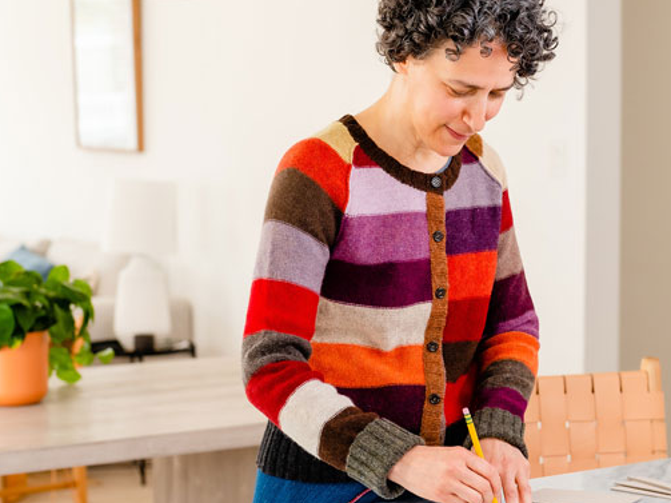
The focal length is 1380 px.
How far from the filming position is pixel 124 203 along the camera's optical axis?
19.0 feet

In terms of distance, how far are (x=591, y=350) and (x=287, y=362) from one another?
9.14 feet

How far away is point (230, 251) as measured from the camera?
236 inches

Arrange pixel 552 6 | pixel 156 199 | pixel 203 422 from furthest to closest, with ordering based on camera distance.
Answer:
pixel 156 199 → pixel 552 6 → pixel 203 422

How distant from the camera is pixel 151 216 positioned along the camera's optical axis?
583 centimetres

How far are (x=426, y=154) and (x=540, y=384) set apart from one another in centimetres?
62

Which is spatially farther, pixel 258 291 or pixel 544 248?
pixel 544 248

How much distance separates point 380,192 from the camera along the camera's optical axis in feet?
5.86

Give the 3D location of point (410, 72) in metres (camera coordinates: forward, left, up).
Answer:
(1.74, -0.09, 0.22)

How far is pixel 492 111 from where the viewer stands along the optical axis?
1.72 m

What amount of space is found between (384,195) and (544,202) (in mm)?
2687

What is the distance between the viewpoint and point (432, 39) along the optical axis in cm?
167

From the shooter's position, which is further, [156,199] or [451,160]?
[156,199]

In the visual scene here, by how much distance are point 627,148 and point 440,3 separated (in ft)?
12.6

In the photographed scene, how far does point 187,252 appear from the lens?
20.7ft

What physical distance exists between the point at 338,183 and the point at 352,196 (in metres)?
0.03

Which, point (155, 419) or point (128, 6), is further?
point (128, 6)

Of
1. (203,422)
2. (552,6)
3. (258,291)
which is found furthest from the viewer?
(552,6)

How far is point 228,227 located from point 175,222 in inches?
8.9

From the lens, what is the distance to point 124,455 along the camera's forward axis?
111 inches

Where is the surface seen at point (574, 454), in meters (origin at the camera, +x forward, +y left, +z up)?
(2.30, -0.40, -0.34)

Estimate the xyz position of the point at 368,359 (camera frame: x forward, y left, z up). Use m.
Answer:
(1.80, -0.04, -0.14)

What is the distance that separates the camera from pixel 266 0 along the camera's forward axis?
18.7 ft
